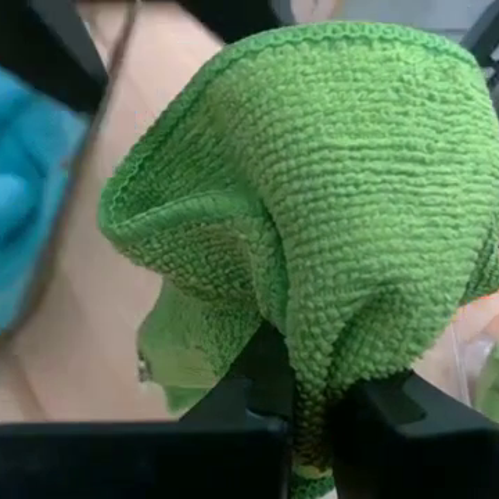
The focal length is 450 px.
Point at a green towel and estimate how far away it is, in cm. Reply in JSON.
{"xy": [302, 196], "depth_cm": 7.9}
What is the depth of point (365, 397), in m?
0.068
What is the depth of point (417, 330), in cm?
7.6
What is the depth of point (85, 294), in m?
0.307
